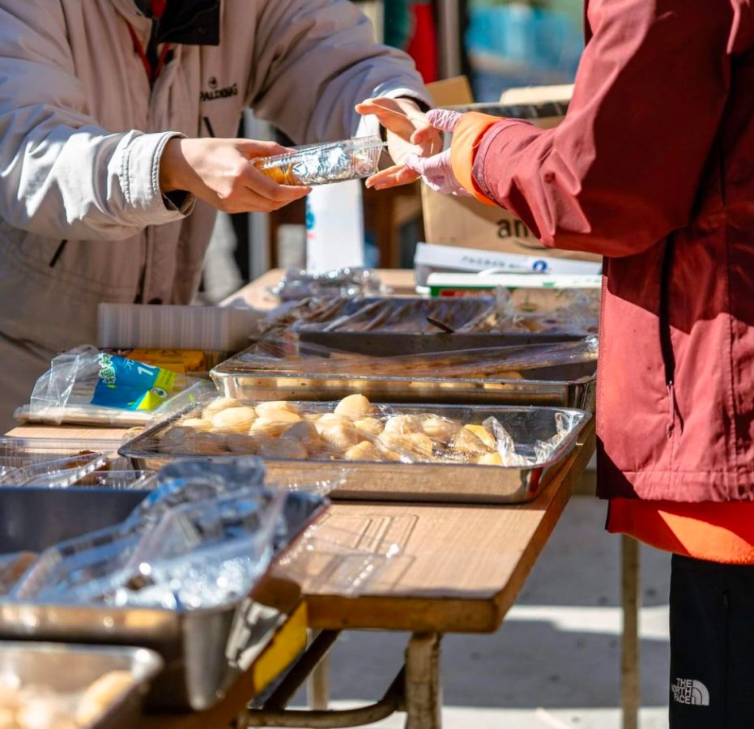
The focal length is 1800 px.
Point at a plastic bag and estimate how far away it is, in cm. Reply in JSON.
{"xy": [108, 390], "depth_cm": 202.5}
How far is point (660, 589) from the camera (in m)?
3.384
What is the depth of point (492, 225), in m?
2.802
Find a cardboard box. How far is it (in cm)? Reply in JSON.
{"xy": [478, 215], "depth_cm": 279.7}
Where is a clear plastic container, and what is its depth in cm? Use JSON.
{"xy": [325, 162], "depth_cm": 203.7}
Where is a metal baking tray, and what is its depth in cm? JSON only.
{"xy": [417, 473], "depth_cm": 169.6}
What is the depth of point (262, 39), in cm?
249.6
